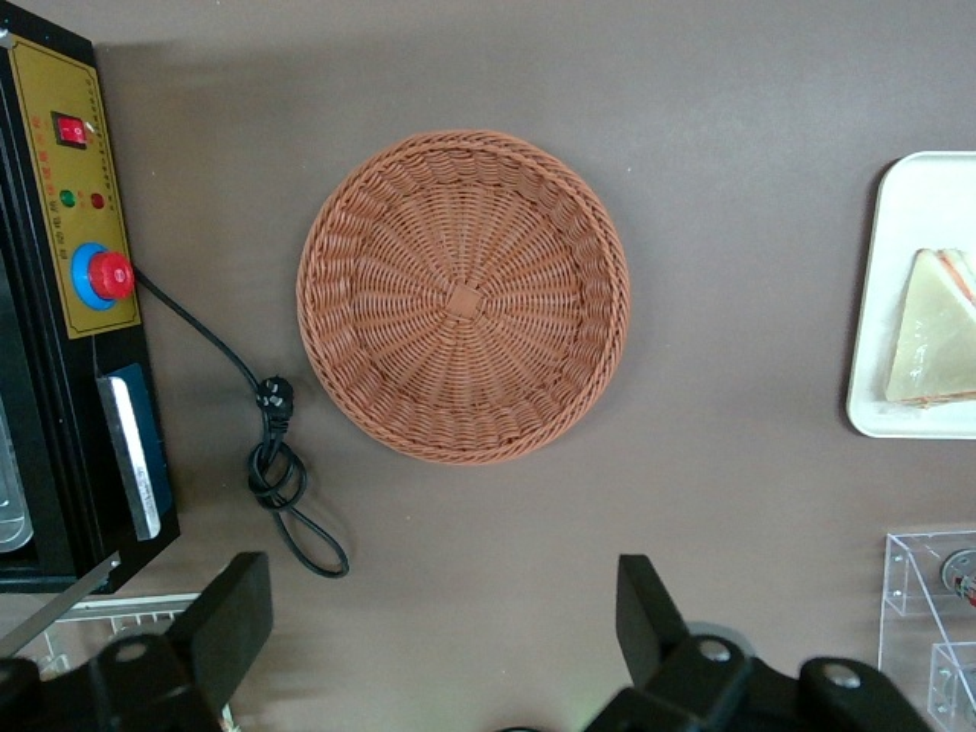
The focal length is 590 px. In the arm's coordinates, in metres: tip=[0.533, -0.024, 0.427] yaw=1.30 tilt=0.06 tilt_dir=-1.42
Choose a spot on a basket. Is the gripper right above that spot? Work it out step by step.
Basket: at (462, 296)
Where the gripper would land: (500, 347)
Gap right in the image ≈ -0.034 m
Gap up in the image ≈ 0.049 m
Image right, in the arm's axes = (cos(yaw), sin(yaw)) = (cos(1.30), sin(1.30)) = (0.267, 0.964)
Image up, in the arm's axes = (-sin(yaw), cos(yaw)) = (-0.964, 0.267)
Move = gap right × image right + gap up × image up = -0.034 × (0.267, 0.964) + 0.049 × (-0.964, 0.267) = (-0.056, -0.020) m
New position = tip + move = (0.533, -0.024) + (-0.056, -0.020) = (0.477, -0.044) m
Distance to move = √((-0.056)² + (-0.020)²) = 0.059 m
Lined up (within 0.02 m)? 0.059 ≥ 0.02, so no
